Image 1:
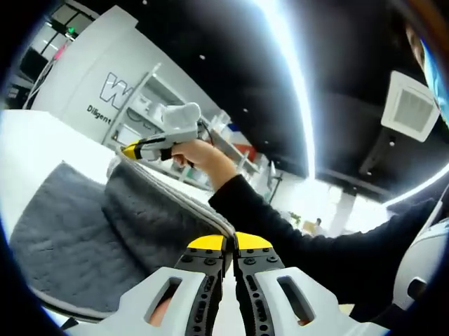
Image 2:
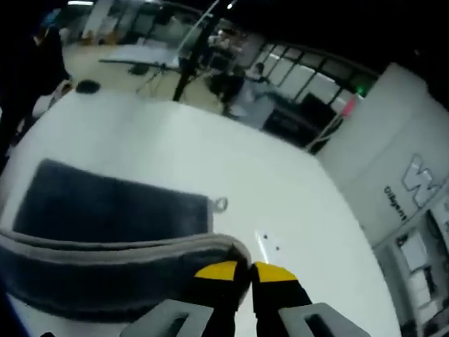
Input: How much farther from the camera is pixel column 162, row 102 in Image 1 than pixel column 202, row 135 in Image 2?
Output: 1.86 meters
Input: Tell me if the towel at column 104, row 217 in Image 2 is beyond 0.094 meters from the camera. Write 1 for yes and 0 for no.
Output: 1
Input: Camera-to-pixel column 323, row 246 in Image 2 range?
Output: 0.34 meters
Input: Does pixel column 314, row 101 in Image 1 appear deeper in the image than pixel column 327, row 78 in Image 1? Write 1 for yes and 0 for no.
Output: 1
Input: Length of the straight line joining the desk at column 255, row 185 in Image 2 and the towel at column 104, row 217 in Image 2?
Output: 0.33 meters
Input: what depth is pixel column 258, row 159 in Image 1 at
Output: 4.73 meters
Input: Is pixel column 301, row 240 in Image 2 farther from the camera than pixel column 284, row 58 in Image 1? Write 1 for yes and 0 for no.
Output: 0
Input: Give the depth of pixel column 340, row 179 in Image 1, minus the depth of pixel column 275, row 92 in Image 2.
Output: 1.65 meters
